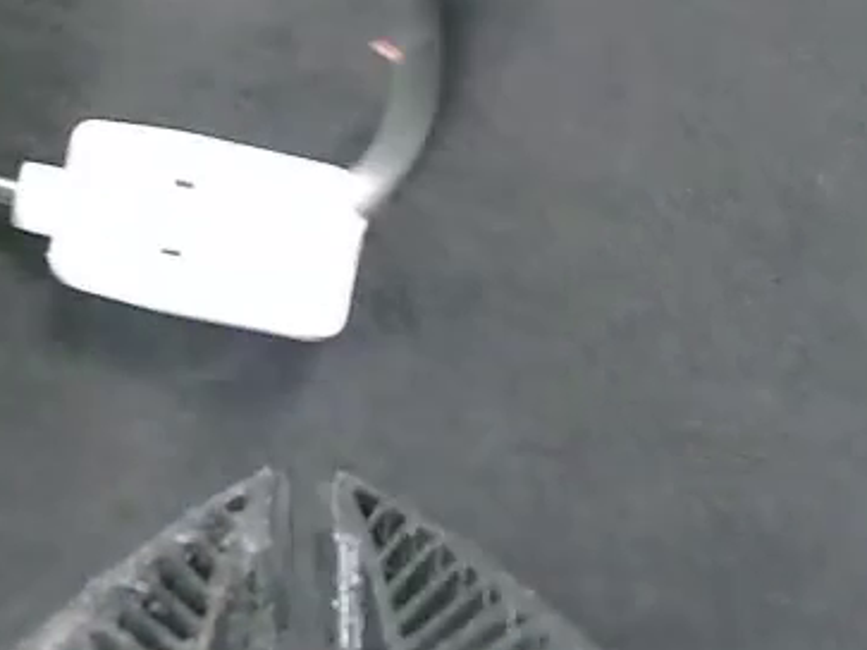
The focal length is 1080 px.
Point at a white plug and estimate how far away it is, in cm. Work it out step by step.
Location: (175, 223)
Edge pixels: (18, 190), (358, 260)
Span in pixels = sqrt((358 - 18)**2 + (260 - 190)**2) = 347 px
True span ~ 6.0 cm
Distance = focal length * true span / span in pixels = 1080 * 6.0 / 347 = 18.7 cm
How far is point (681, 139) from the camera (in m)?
0.23
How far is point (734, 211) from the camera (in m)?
0.23
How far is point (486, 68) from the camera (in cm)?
21.7
